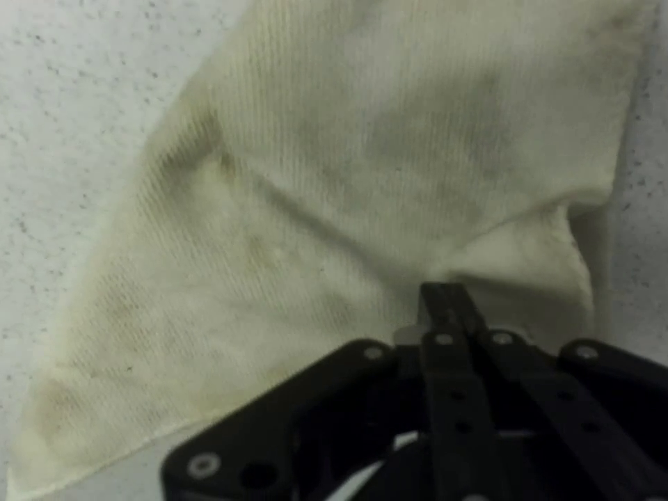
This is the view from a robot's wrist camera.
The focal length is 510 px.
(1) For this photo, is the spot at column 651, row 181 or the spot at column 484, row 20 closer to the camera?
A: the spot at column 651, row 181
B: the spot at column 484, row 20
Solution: B: the spot at column 484, row 20
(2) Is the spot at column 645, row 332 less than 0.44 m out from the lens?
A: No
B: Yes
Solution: B: Yes
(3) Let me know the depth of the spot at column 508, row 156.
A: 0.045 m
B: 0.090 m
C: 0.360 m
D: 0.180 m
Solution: D: 0.180 m
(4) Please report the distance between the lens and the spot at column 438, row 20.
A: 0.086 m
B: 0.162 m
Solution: B: 0.162 m
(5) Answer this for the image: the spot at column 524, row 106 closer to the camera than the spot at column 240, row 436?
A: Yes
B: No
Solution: B: No
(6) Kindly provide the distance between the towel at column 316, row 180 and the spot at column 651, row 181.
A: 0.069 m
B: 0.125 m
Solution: B: 0.125 m
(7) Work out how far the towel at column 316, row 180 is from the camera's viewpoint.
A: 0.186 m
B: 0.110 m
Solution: A: 0.186 m
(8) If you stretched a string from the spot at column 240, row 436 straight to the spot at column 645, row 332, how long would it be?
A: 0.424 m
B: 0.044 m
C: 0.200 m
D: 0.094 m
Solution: C: 0.200 m
